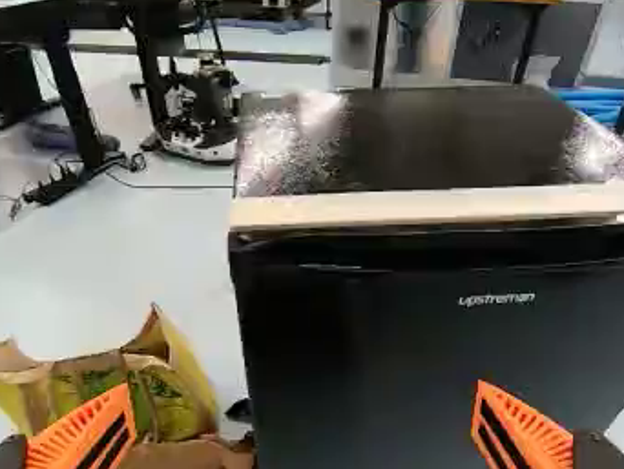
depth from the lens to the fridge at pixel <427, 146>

about 50 cm

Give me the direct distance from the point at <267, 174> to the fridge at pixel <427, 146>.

about 18 cm

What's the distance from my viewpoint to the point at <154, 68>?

about 234 cm

